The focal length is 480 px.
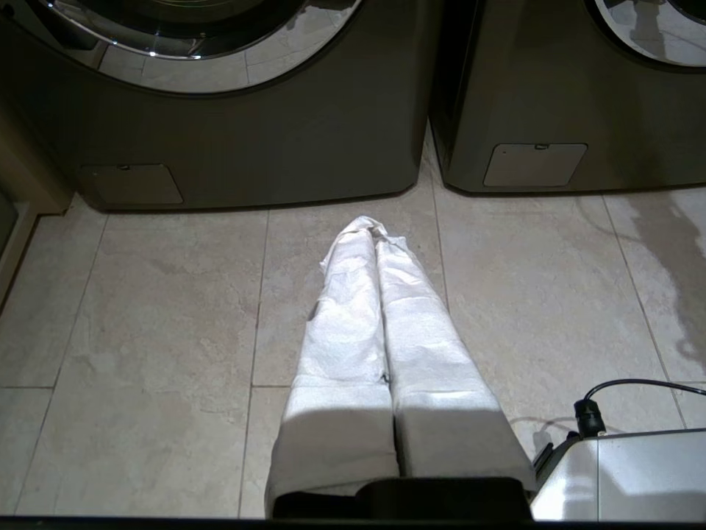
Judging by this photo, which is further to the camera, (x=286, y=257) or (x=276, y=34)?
(x=286, y=257)

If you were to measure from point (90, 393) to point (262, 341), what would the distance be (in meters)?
0.31

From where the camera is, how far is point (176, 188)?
91.2 centimetres

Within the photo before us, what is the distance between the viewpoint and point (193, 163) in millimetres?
855

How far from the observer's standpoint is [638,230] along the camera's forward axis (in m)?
0.93

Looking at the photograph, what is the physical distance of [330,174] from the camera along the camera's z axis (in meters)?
0.91

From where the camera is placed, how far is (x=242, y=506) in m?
0.70

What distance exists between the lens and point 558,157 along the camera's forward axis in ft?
2.90

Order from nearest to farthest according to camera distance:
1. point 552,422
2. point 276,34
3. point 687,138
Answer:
point 276,34
point 552,422
point 687,138

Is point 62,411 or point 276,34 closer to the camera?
point 276,34

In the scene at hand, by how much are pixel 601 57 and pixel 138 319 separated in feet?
2.86

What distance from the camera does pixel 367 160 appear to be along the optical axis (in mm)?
888

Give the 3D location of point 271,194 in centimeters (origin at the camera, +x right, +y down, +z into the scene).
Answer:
(-16.2, -13.9, 94.2)

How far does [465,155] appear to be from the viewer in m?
0.90

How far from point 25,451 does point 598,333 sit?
3.198 feet

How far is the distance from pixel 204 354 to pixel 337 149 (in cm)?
43.3

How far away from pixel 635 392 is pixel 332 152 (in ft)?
2.09

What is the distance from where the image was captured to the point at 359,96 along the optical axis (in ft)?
2.50

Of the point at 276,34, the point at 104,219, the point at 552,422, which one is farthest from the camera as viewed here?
the point at 104,219

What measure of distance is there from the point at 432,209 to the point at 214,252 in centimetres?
44.7

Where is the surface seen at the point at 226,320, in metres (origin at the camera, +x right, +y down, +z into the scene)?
(-0.231, 0.102, 0.861)

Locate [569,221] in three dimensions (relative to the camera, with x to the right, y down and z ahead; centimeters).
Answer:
(42.1, -8.5, 94.9)

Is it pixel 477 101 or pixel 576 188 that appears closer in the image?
pixel 477 101
